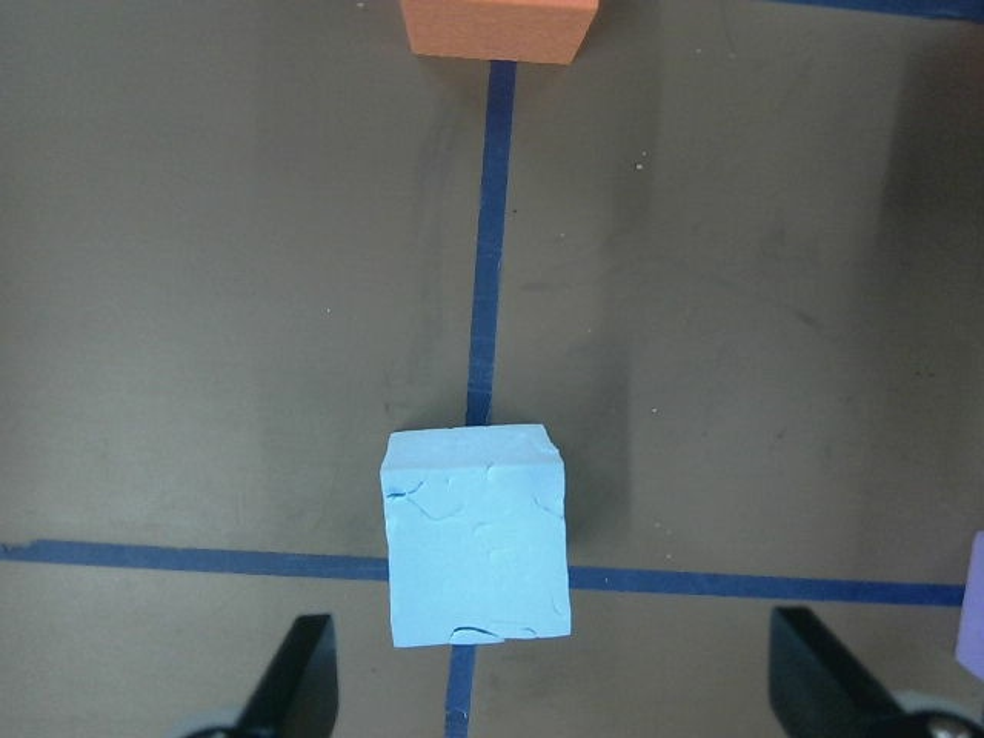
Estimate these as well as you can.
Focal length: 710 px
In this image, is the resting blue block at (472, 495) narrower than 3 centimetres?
no
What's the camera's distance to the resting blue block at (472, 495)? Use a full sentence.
The resting blue block at (472, 495) is at a depth of 9.1 inches.
